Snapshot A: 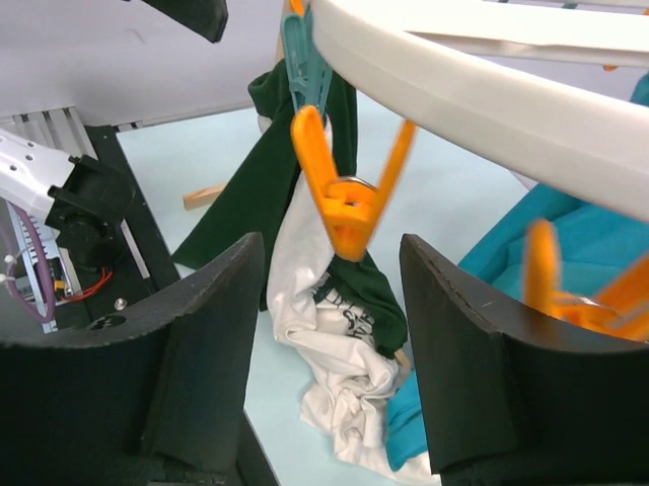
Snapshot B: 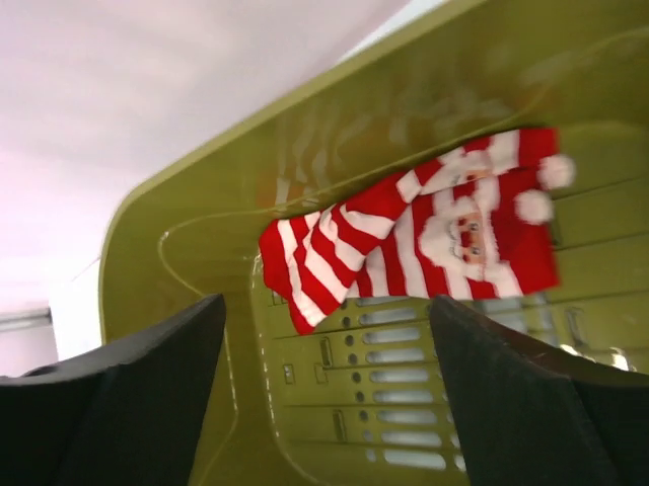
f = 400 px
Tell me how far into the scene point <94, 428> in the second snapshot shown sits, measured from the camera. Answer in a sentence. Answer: The camera sees point <94, 428> in the second snapshot shown at a depth of 7.3 centimetres.
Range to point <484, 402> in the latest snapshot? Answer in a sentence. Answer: The distance from the camera to point <484, 402> in the latest snapshot is 10.1 centimetres.
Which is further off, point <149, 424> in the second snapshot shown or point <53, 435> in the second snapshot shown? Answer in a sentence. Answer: Given point <149, 424> in the second snapshot shown and point <53, 435> in the second snapshot shown, the farther one from the lens is point <149, 424> in the second snapshot shown.
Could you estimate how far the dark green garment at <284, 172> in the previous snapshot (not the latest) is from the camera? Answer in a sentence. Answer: The photo places the dark green garment at <284, 172> in the previous snapshot (not the latest) at a depth of 43.1 centimetres.
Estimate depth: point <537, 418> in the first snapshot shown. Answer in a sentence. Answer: Looking through the camera, point <537, 418> in the first snapshot shown is about 6.3 centimetres away.
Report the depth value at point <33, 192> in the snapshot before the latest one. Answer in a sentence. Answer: From the lens, point <33, 192> in the snapshot before the latest one is about 41.4 centimetres away.
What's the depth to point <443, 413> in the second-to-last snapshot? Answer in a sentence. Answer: The photo places point <443, 413> in the second-to-last snapshot at a depth of 10.5 centimetres.
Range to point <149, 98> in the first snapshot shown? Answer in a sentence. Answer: The photo places point <149, 98> in the first snapshot shown at a depth of 73.0 centimetres.
